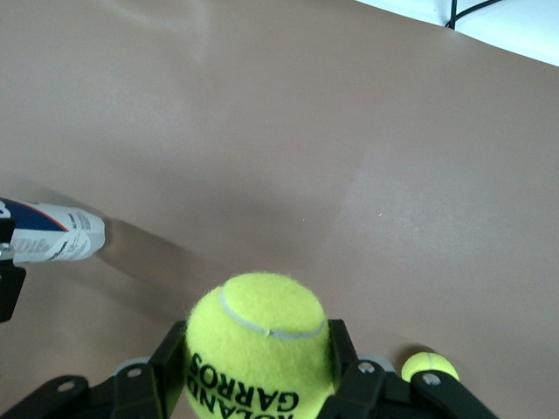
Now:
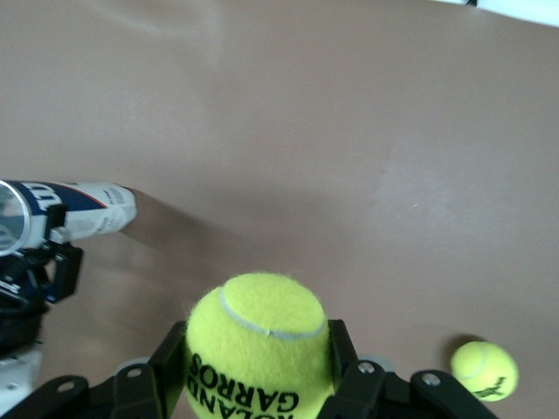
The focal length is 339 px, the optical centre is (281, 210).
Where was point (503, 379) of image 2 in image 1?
hidden
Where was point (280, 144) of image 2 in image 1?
[256, 143]
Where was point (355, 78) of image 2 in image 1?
[334, 86]
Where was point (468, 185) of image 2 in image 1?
[432, 200]
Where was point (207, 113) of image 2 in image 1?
[187, 106]
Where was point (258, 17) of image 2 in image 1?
[245, 17]
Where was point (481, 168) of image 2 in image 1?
[446, 184]
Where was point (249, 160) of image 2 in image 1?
[224, 156]
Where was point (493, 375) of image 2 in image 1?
hidden
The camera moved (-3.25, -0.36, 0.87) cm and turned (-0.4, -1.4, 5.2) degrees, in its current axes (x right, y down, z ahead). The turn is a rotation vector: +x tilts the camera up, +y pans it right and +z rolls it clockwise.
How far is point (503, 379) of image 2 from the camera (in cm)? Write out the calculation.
Same point in image 1: hidden, so can't triangulate
Estimated depth ≈ 39.6 cm
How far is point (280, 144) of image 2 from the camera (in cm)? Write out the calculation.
Same point in image 1: (256, 143)
Lens distortion: small
With the camera's turn undone = (256, 143) rotated by (0.4, 1.4, -5.2) degrees = (258, 143)
Parallax in x = 258 − 280 = -22 px
Pixels from centre = 258 − 281 = -23 px
Depth = (focal length × move right − pixels from centre × move ahead) ÷ parallax = (339 × (-3.25) − (-23) × 0.87) ÷ (-22) = (-1101.75 − (-20.01)) ÷ (-22) = -1081.74 ÷ (-22) = 49.2 cm
